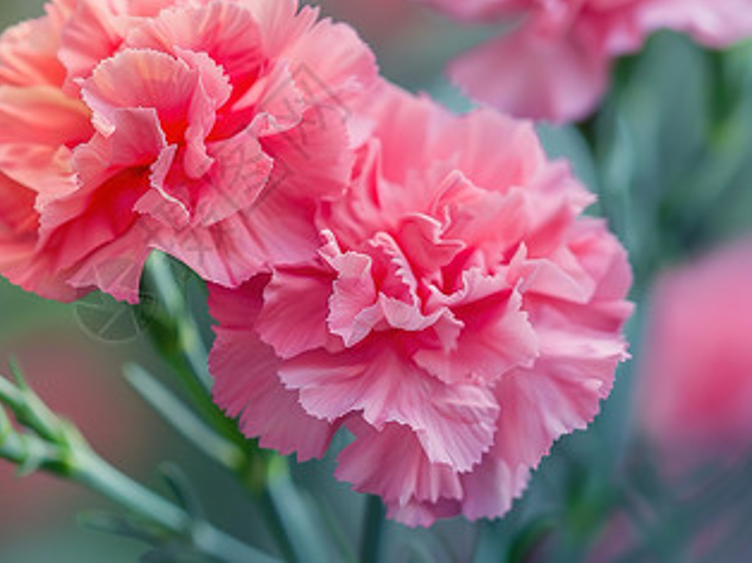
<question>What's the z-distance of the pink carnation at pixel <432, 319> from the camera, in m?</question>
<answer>0.240 metres.</answer>
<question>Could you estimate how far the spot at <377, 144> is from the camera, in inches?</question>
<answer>Approximately 9.7 inches.</answer>
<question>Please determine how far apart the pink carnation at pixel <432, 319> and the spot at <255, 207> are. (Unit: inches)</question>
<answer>Roughly 1.1 inches in a straight line.</answer>
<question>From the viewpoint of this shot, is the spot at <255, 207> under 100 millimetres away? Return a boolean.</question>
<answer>False</answer>
